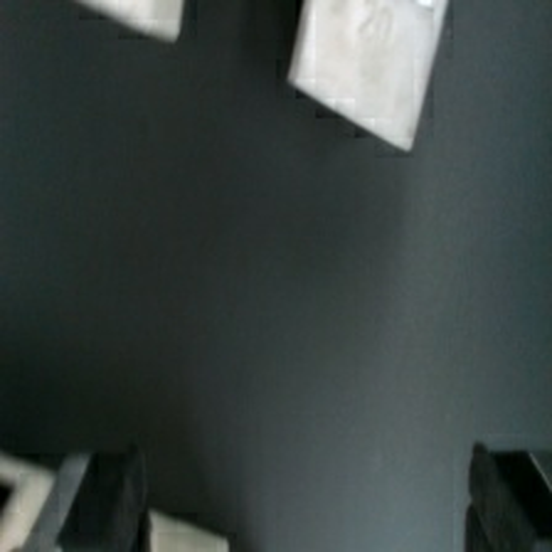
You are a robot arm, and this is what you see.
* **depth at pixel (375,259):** 14cm.
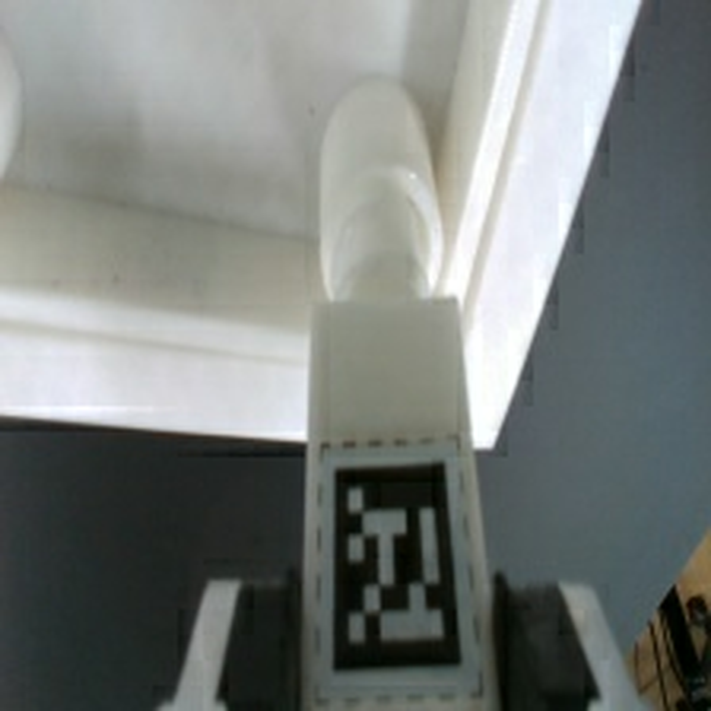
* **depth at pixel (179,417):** 15cm.
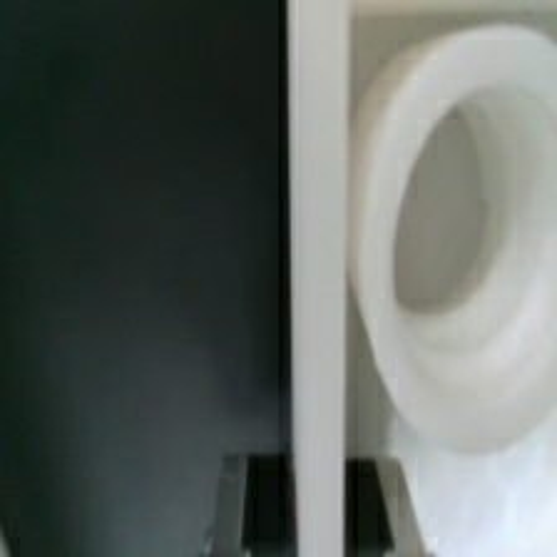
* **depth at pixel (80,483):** 11cm.
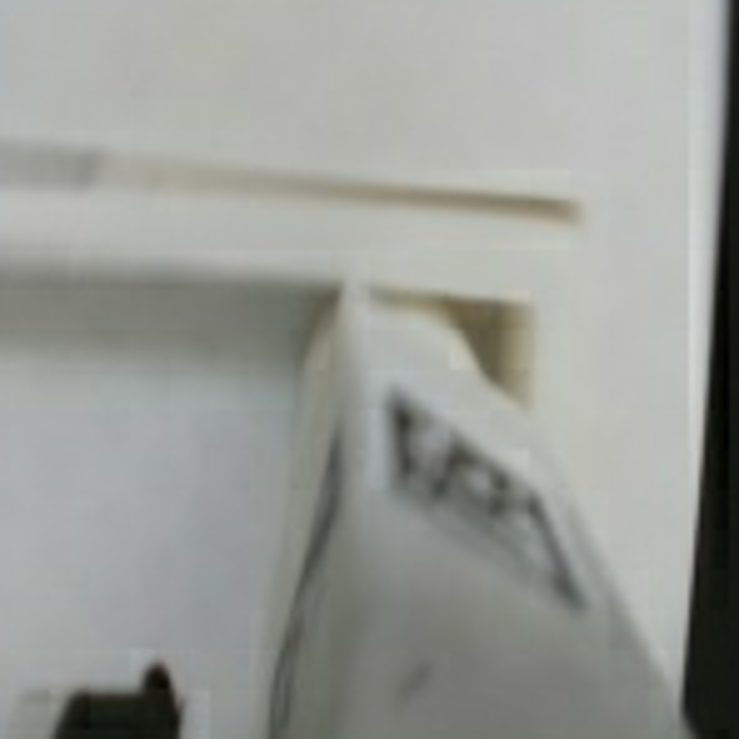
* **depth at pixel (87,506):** 14cm.
